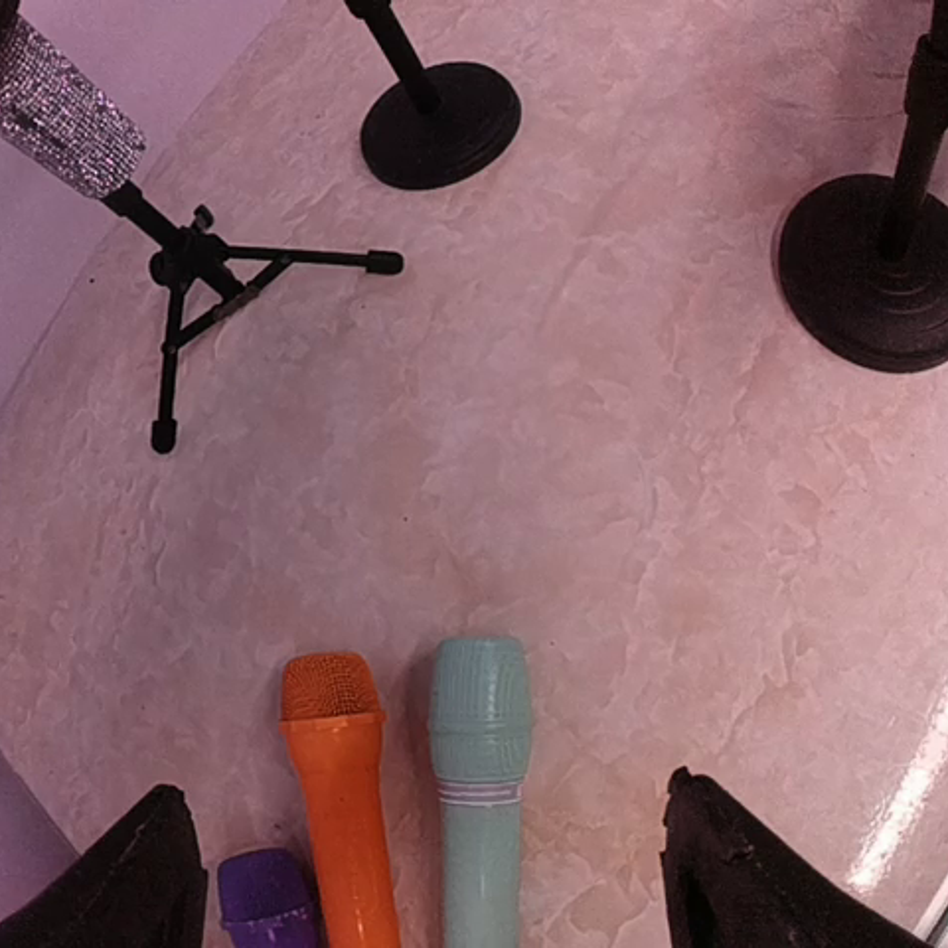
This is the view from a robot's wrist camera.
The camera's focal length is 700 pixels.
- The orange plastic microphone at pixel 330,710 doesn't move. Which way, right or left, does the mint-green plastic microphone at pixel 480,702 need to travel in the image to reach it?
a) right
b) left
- b
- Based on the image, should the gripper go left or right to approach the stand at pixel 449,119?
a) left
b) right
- b
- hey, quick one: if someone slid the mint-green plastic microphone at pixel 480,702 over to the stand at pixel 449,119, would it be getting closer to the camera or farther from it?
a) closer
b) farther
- b
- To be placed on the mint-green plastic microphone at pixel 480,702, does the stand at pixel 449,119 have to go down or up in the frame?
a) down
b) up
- a
